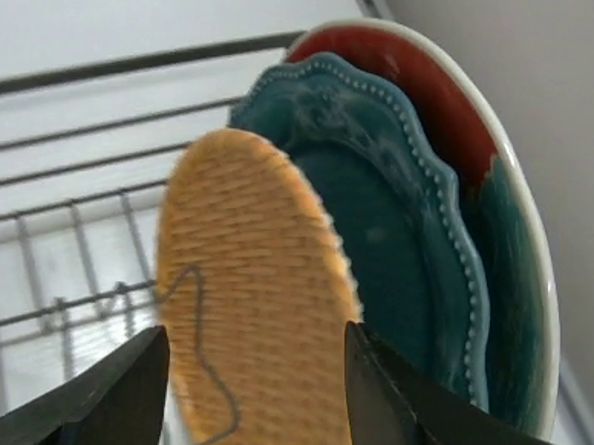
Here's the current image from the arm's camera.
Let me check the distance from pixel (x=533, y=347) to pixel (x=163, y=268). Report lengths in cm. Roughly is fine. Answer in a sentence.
As the crow flies, pixel (x=533, y=347) to pixel (x=163, y=268) is 19 centimetres.
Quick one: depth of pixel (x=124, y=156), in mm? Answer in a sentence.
Pixel (x=124, y=156) lies at roughly 391 millimetres from the camera.
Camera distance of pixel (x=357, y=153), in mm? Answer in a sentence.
The depth of pixel (x=357, y=153) is 236 millimetres.
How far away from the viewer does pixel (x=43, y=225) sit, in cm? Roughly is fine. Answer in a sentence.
Relative to the camera, pixel (x=43, y=225) sits at a depth of 36 centimetres.
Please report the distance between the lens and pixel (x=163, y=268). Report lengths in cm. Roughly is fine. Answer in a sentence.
In camera coordinates, pixel (x=163, y=268) has a depth of 30 centimetres.
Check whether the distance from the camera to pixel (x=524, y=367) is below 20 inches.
Yes.
